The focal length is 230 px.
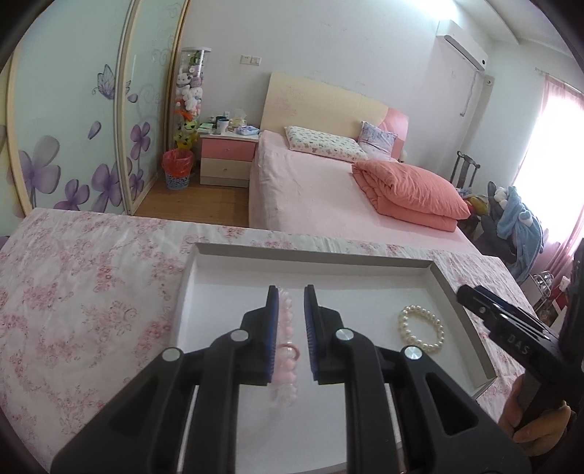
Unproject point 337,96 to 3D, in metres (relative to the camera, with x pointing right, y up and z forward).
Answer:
(0.418, 1.288, 1.721)

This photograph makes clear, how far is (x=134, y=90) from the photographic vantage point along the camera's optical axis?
91.0 centimetres

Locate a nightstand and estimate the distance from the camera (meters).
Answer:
(226, 157), 1.661 meters

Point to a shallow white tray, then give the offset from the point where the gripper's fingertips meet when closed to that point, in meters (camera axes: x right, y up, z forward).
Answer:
(313, 261), offset (0.025, 0.009, 0.116)

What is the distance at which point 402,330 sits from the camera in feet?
0.707

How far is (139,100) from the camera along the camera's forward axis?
1.018 meters

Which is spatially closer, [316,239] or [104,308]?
[104,308]

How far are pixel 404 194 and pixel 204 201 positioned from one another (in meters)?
1.367

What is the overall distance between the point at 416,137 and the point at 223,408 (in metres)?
2.807

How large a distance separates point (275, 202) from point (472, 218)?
1.989m

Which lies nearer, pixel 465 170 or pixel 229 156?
pixel 229 156

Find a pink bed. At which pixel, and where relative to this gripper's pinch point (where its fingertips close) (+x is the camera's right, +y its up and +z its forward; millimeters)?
(328, 190), offset (203, 296, 1062)

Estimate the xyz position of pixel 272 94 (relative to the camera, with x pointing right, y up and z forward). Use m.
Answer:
(-0.160, 1.232, 1.633)

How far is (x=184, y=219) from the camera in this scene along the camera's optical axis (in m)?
1.390

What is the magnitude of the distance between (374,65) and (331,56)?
1.448 ft

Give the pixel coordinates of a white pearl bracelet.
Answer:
(421,328)

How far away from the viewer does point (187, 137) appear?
1584 mm

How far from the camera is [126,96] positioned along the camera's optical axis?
834 millimetres

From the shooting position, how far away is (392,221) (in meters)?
1.113

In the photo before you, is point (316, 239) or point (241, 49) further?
point (241, 49)

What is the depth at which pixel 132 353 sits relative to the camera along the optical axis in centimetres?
13.5

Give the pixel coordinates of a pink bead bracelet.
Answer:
(287, 350)
